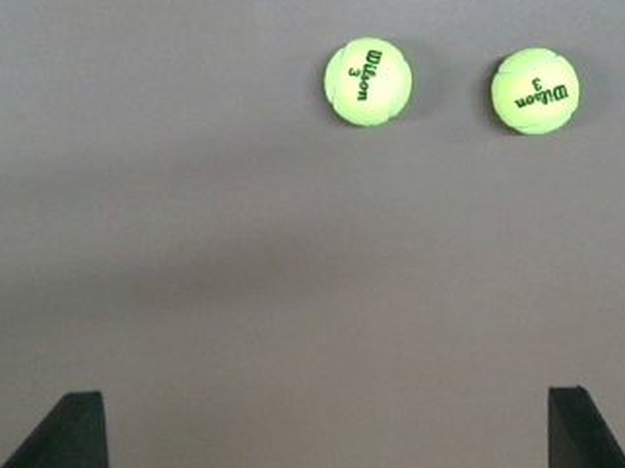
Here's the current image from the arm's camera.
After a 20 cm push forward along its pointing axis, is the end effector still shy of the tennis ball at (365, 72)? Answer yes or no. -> Yes.
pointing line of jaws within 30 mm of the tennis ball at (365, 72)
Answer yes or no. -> No.
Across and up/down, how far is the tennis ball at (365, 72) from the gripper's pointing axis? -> Right by 0.6 cm and up by 5.5 cm.
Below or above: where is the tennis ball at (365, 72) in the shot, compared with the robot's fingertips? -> Above.
